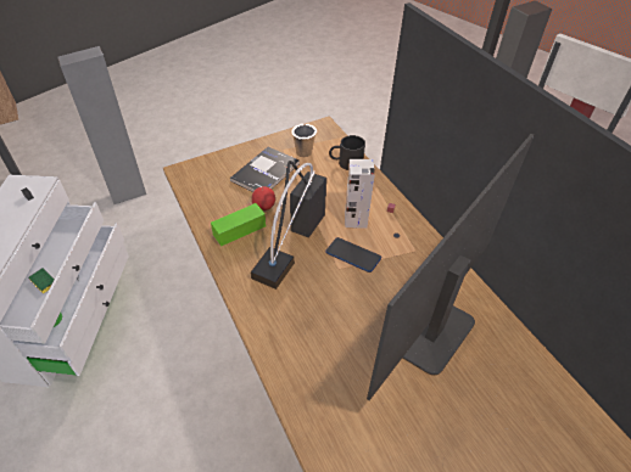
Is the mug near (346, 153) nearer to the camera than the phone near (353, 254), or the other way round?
I'd say the phone.
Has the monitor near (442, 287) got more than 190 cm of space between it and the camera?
No.
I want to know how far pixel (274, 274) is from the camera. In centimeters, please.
Roughly 142 cm.
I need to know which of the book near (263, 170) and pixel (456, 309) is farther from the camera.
The book near (263, 170) is the more distant one.
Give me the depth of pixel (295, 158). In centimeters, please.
About 182 cm.
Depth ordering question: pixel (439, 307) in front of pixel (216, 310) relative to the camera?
Yes.
